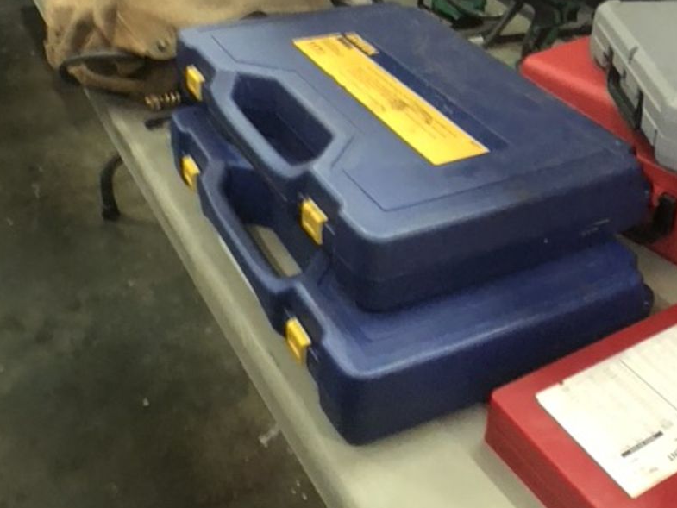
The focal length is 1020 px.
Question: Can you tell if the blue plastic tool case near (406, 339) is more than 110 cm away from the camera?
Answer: no

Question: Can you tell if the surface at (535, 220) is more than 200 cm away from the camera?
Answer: no

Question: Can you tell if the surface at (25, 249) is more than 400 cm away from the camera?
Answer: no

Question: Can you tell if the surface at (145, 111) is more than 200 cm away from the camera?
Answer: no

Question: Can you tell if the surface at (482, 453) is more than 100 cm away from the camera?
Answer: no

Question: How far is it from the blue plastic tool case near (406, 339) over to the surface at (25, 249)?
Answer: about 135.2 cm

